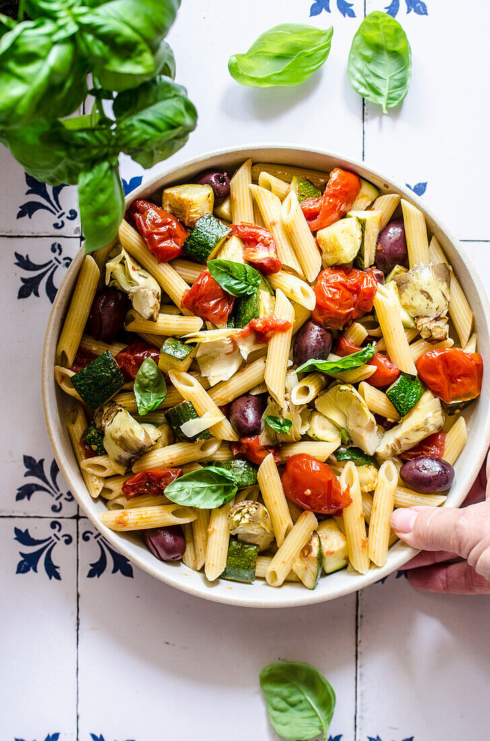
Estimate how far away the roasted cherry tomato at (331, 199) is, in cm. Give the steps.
Opposite edges: (357, 175), (309, 226)
Actual size ≈ 3.4 cm
Size in pixels = √((357 - 309)² + (226 - 175)²) = 70 px
Focal length ≈ 1210 px
Distance from the camera = focal length × actual size / size in pixels = 1210 × 3.4 / 70 = 58.8 cm
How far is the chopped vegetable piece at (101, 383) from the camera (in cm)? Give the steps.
Opposite edges: (79, 395), (118, 367)
Actual size ≈ 2.3 cm
Size in pixels = √((118 - 79)² + (395 - 367)²) = 48 px
Distance from the camera = focal length × actual size / size in pixels = 1210 × 2.3 / 48 = 58.0 cm
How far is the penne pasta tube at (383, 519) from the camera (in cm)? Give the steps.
Opposite edges: (390, 459), (374, 564)
Actual size ≈ 5.1 cm
Size in pixels = √((390 - 374)² + (564 - 459)²) = 106 px
Distance from the camera = focal length × actual size / size in pixels = 1210 × 5.1 / 106 = 58.2 cm
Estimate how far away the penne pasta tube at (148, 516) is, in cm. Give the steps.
Opposite edges: (101, 522), (196, 512)
Actual size ≈ 4.6 cm
Size in pixels = √((196 - 101)² + (522 - 512)²) = 96 px
Distance from the camera = focal length × actual size / size in pixels = 1210 × 4.6 / 96 = 58.0 cm
